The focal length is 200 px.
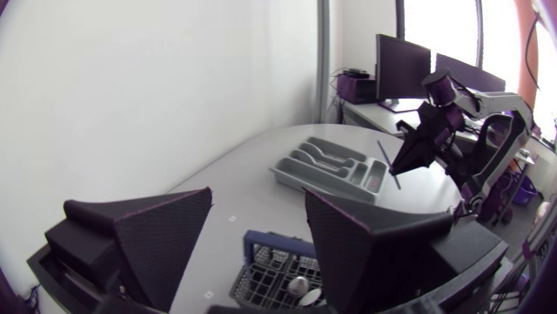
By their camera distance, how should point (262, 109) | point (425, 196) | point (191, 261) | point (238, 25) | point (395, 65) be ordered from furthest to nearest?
point (395, 65) > point (262, 109) > point (238, 25) > point (425, 196) > point (191, 261)

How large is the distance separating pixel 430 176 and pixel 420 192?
13.5 centimetres

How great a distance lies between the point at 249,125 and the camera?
93.8 centimetres

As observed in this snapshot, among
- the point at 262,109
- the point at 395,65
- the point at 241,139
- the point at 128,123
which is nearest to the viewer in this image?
the point at 128,123

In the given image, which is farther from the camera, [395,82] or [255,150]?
[395,82]

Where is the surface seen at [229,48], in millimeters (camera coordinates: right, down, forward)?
(-163, -372, 710)

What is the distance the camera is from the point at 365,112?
4.088 feet

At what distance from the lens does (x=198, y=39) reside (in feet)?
1.912

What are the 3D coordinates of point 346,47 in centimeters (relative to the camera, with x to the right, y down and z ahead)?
(90.6, -112.2, 202.9)

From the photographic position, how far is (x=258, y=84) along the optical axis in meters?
0.920

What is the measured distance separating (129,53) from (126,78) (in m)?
0.072

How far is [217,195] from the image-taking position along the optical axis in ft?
1.978

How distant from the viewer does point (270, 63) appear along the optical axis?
0.951 m

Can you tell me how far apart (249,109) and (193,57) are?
38.3 centimetres

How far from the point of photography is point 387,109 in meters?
1.290

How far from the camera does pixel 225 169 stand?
72.9 cm

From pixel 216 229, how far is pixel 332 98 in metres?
1.445

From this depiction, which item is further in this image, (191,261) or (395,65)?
(395,65)

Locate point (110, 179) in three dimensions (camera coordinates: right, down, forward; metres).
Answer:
(-0.470, 0.108, 0.431)

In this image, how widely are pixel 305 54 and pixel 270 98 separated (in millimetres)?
481

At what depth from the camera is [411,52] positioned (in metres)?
1.089

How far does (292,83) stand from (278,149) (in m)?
0.535

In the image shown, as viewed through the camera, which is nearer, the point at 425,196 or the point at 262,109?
the point at 425,196
